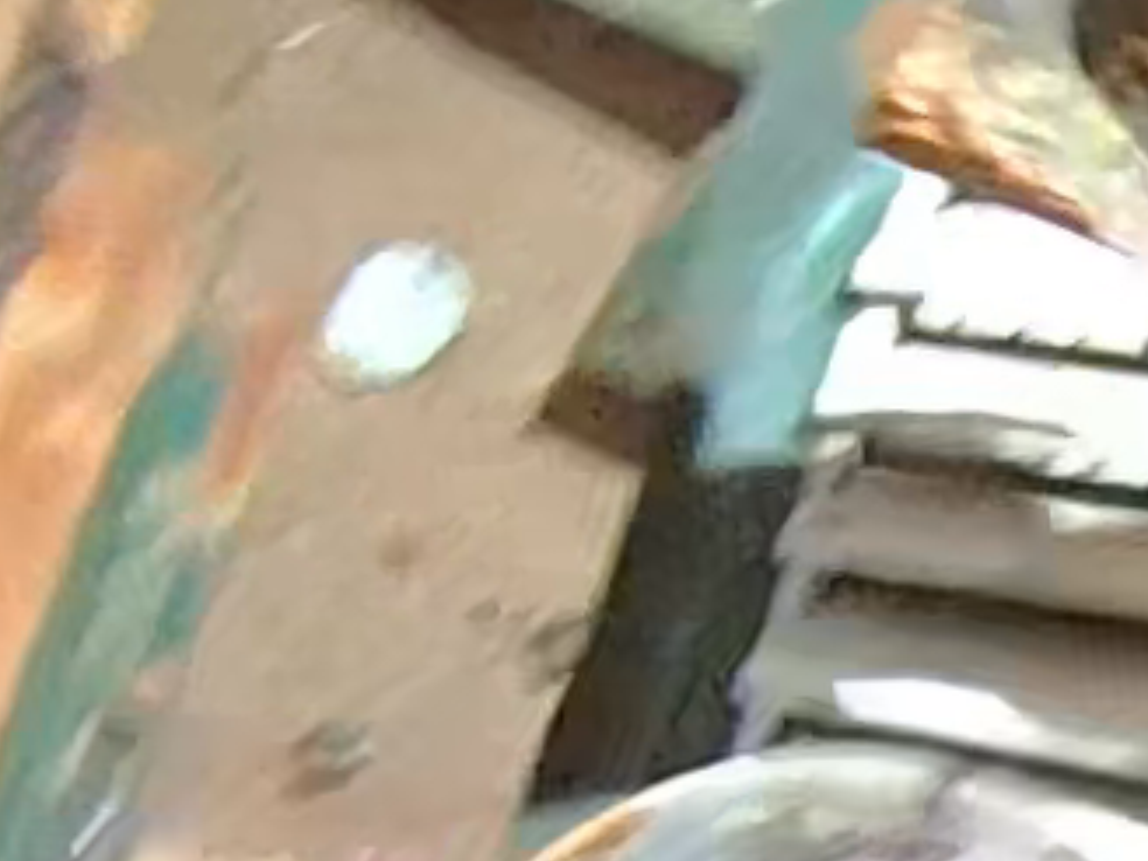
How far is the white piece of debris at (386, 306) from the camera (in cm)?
143.4
